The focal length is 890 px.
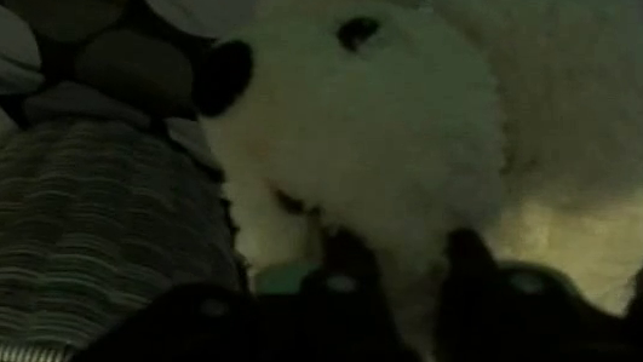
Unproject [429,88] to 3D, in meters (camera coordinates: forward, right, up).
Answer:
(0.159, 0.019, 0.016)

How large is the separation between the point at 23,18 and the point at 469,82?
46.3cm

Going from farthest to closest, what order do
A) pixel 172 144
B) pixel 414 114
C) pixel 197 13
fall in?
pixel 172 144 > pixel 197 13 > pixel 414 114

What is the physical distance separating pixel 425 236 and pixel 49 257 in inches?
12.51

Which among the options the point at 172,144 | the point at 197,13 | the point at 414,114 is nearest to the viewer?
the point at 414,114

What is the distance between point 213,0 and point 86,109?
0.125 m

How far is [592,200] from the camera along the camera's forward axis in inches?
6.71

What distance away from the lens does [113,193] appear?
0.513 metres

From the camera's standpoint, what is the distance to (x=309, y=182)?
158mm

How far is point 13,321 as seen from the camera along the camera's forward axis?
0.373 meters

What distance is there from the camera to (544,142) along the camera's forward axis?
0.169 meters

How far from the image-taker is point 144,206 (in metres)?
0.513

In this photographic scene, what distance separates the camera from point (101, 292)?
1.348ft

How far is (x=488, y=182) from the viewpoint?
0.522 feet

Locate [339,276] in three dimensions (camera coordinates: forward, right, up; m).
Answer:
(0.133, 0.002, -0.014)

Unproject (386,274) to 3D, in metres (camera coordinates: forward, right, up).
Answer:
(0.154, 0.011, -0.016)

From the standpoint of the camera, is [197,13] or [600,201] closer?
[600,201]

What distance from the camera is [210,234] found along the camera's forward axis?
551mm

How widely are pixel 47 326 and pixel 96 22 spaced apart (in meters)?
0.247

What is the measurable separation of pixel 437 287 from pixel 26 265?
12.39 inches

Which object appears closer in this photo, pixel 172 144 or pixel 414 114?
pixel 414 114

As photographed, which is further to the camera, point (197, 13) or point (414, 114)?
point (197, 13)
